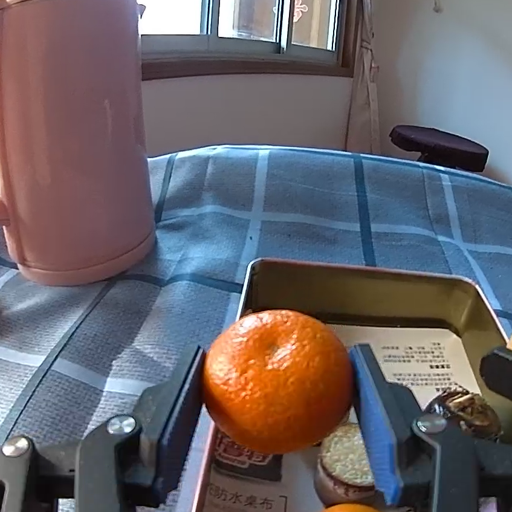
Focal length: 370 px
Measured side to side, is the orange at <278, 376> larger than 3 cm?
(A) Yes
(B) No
(A) Yes

